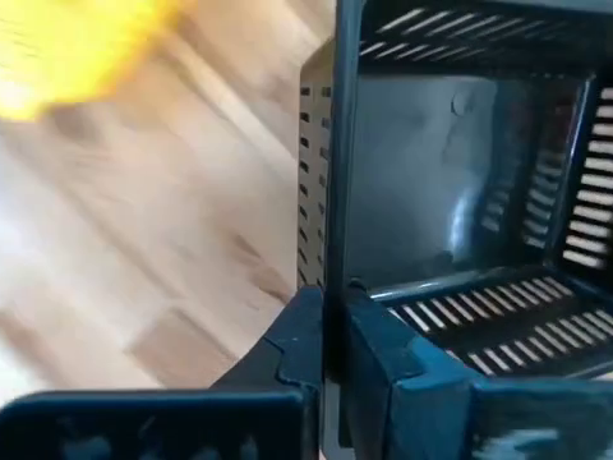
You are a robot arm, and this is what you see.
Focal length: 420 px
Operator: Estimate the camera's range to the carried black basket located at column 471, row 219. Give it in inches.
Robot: 8.1 inches.
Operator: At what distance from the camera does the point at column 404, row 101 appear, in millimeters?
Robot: I'd say 184 millimeters.
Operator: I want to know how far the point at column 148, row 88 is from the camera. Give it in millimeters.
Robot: The depth is 187 millimeters.
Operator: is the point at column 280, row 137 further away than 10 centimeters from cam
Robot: yes
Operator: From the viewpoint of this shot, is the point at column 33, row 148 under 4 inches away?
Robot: no
